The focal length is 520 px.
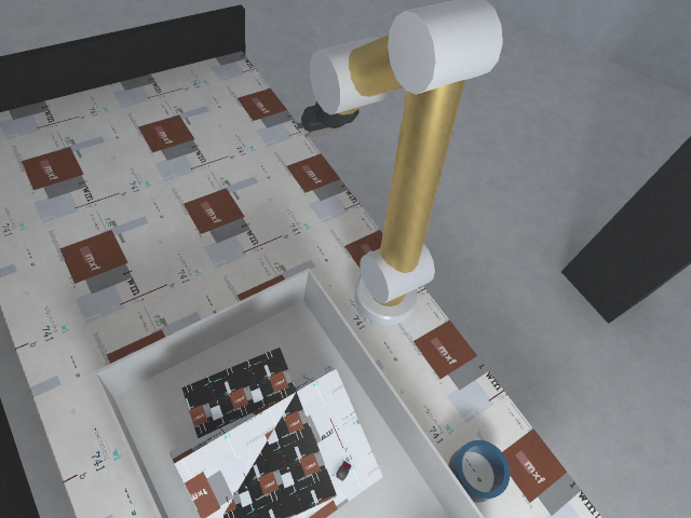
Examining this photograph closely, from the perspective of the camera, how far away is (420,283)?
0.99 meters

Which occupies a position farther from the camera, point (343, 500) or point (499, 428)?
point (499, 428)

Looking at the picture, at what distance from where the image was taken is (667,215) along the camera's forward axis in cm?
157.0

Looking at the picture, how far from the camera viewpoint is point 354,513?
874mm

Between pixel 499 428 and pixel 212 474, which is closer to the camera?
pixel 212 474

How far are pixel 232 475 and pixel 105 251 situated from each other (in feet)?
1.83

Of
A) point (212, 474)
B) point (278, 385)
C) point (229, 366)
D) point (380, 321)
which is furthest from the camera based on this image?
point (380, 321)

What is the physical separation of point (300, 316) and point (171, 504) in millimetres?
399

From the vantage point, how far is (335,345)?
1024 millimetres

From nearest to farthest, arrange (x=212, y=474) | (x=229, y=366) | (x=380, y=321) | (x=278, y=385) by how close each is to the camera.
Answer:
(x=212, y=474) → (x=278, y=385) → (x=229, y=366) → (x=380, y=321)

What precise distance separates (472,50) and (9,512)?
1323mm

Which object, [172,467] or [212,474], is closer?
[212,474]

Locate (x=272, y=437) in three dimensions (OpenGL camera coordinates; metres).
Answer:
(-0.110, -0.269, -0.787)

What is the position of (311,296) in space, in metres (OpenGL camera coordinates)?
(-0.066, -0.073, -1.021)

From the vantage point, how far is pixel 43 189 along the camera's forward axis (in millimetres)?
1129

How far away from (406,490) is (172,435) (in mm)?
415

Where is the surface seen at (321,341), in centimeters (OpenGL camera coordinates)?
(-4.8, -16.3, -103.1)

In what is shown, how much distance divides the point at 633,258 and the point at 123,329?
1565 millimetres

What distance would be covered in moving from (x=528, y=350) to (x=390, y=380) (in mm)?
984

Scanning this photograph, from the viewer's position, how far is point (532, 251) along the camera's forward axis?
81.24 inches

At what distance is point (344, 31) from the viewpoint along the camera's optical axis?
2655 millimetres

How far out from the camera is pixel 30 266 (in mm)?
1029

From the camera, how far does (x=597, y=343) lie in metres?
1.88
